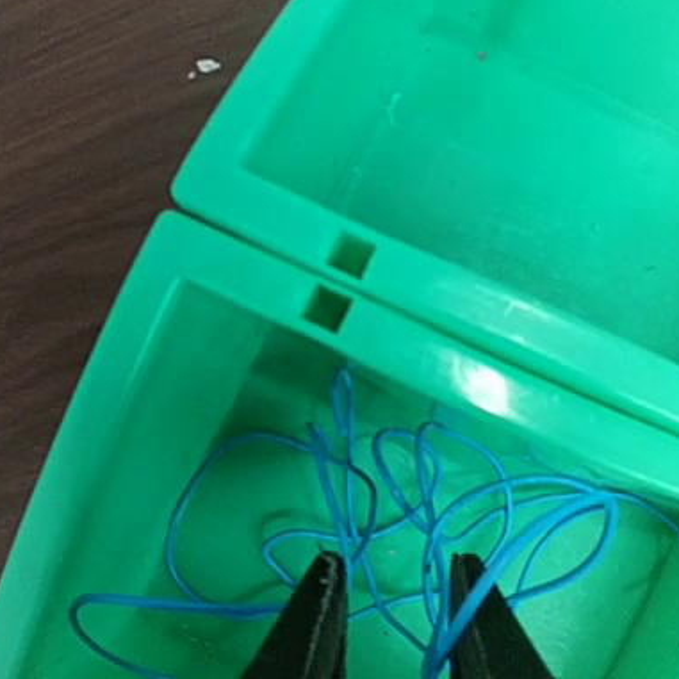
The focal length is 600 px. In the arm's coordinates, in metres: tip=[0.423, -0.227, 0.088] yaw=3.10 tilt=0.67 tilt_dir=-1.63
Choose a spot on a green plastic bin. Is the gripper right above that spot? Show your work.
Green plastic bin: pixel (540, 116)
Going straight down, the gripper lands at: (392, 515)
Offset right in the picture ≈ 0.048 m
Offset up in the picture ≈ 0.125 m
Picture right, in the arm's axes = (cos(yaw), sin(yaw)) = (cos(3.10), sin(3.10)) = (-0.999, 0.042)
Picture up, in the arm's axes = (-sin(yaw), cos(yaw)) = (-0.042, -0.999)
Move = offset right × picture right + offset up × picture up = 0.048 × (-0.999, 0.042) + 0.125 × (-0.042, -0.999) = (-0.053, -0.123) m
Goal = tip + move = (0.423, -0.227) + (-0.053, -0.123) = (0.370, -0.350) m
Distance to move = √((-0.053)² + (-0.123)²) = 0.134 m
Lined up (within 0.02 m)? 0.134 ≥ 0.02, so no
